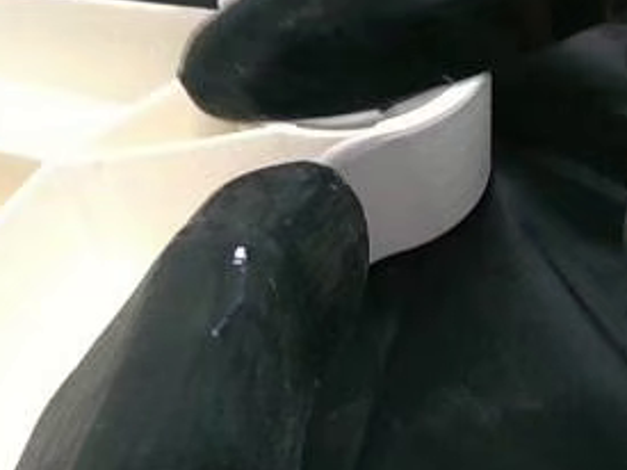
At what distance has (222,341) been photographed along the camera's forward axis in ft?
0.215

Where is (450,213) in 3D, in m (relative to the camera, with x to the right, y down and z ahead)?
(0.028, -0.005, 0.182)

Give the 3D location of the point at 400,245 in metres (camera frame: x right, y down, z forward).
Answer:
(0.018, 0.002, 0.182)

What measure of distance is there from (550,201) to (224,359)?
13.5 cm

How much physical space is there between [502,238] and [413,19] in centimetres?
7.8

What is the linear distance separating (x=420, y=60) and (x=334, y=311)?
0.038 metres

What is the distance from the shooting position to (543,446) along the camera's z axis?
0.480 feet

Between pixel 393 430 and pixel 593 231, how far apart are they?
0.060m

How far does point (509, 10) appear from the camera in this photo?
11.4 centimetres

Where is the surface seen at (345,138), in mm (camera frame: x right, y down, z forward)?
(6, -18, 167)

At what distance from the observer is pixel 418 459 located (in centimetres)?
14.9

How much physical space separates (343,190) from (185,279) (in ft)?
0.129

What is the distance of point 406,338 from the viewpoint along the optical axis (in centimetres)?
16.7

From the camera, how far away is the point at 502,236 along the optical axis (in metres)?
0.181

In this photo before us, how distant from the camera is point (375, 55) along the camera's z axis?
118 mm

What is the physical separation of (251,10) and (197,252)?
0.182 feet

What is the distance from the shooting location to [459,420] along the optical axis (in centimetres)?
15.2

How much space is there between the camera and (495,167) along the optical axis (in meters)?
0.195

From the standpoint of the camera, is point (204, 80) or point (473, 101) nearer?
point (204, 80)
